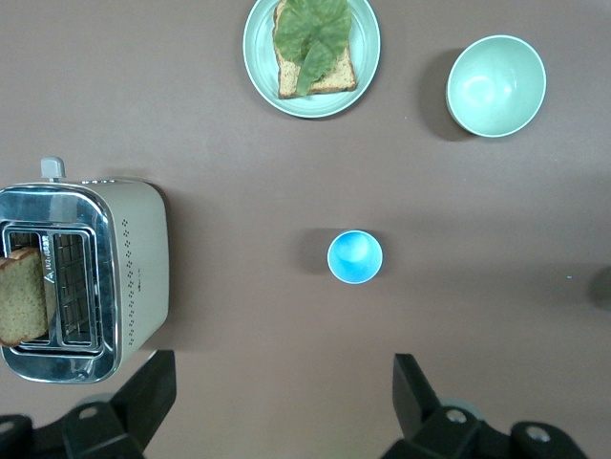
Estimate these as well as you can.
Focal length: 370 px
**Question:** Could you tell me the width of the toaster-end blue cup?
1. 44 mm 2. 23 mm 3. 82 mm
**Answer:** 3.

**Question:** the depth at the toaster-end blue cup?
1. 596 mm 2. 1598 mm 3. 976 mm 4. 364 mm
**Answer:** 1.

